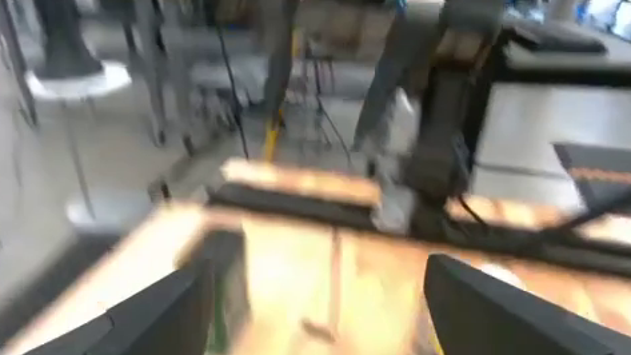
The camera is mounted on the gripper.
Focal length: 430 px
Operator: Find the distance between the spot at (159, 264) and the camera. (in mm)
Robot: Approx. 390 millimetres.
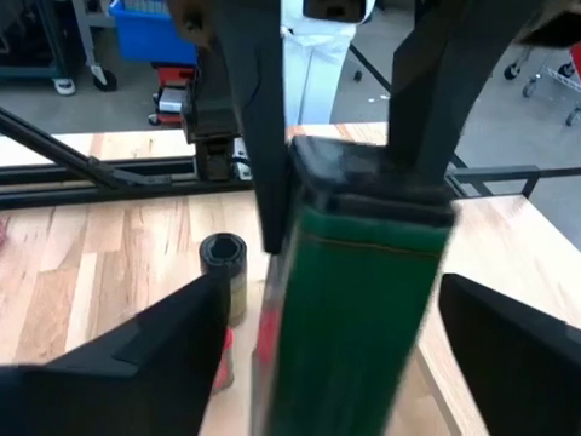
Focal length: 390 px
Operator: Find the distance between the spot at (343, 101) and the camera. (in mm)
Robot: Approx. 2512 millimetres.
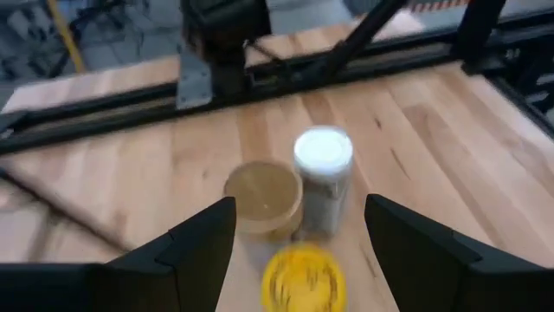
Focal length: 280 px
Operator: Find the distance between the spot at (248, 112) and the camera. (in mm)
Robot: Approx. 413 millimetres.
